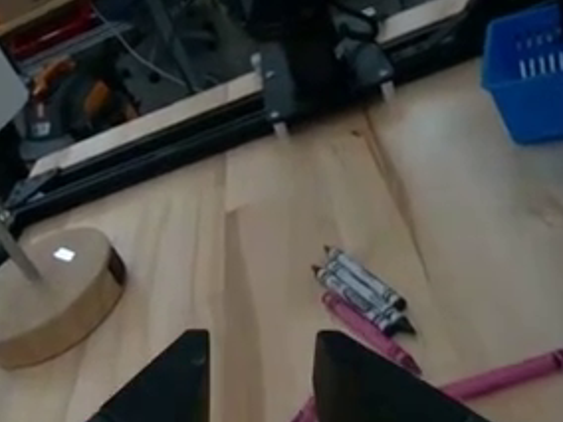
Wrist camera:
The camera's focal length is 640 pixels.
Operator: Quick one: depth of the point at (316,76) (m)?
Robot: about 0.627m
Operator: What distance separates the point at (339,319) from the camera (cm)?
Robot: about 40.6cm
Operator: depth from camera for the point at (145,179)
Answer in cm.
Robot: about 68.0cm
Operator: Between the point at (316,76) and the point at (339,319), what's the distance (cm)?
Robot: about 29.5cm
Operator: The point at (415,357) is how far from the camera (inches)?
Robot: about 14.3in
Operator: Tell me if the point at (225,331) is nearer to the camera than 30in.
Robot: yes
